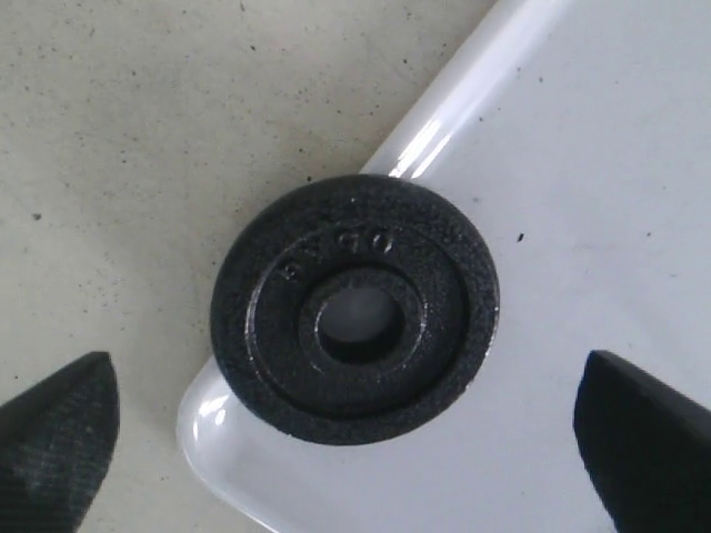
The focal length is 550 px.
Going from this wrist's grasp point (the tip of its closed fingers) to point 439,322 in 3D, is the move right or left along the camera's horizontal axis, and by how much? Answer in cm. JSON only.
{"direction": "right", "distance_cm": 2.8}

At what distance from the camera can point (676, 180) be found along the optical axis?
0.603ft

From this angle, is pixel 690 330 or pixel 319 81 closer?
pixel 319 81

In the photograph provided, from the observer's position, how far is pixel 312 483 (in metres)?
0.209

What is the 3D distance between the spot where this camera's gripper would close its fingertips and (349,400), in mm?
65

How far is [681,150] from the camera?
7.13 inches

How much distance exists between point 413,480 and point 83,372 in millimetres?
145

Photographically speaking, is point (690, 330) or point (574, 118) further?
point (690, 330)

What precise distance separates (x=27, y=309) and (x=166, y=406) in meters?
0.058

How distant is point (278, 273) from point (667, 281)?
5.32 inches

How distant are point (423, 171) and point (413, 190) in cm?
1.9

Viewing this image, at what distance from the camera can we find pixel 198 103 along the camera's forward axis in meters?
0.174

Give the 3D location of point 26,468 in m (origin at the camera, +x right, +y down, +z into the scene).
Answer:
(-0.052, 0.036, 0.088)

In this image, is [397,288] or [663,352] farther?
[663,352]

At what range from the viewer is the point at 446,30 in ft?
0.561

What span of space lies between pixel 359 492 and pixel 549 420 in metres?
0.077

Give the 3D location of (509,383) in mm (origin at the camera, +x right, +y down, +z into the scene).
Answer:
(57, 51, 201)

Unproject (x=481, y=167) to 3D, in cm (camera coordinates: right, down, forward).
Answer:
(4.2, -2.5, 18.1)

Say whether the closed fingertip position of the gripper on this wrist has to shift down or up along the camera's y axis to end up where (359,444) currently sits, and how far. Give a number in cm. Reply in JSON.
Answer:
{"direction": "down", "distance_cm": 3.7}

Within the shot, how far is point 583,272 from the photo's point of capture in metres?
0.191

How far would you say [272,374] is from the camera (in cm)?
17.6

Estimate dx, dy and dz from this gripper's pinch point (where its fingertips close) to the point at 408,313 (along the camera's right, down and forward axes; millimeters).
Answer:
(18, -9, 54)

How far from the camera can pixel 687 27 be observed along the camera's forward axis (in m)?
0.171

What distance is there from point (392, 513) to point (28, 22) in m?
0.211

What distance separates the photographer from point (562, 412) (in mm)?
205
